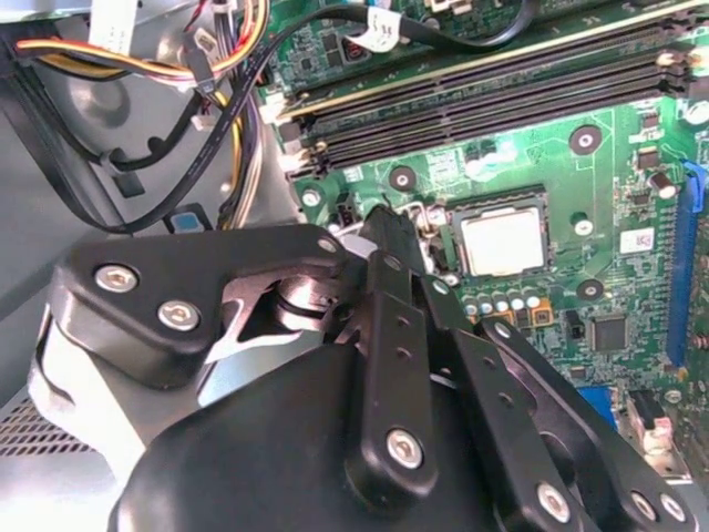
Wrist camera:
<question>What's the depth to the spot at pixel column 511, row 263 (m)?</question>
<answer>Close to 0.20 metres.</answer>
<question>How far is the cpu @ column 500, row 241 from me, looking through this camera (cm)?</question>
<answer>20 centimetres from the camera.</answer>
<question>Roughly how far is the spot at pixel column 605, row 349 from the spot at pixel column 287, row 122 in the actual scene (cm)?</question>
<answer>Straight line: 20 centimetres.</answer>
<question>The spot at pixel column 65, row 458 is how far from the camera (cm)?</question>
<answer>Looks like 13 centimetres.</answer>
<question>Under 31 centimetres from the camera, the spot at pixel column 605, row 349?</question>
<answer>yes</answer>
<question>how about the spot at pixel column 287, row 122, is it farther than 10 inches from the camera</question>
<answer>no</answer>
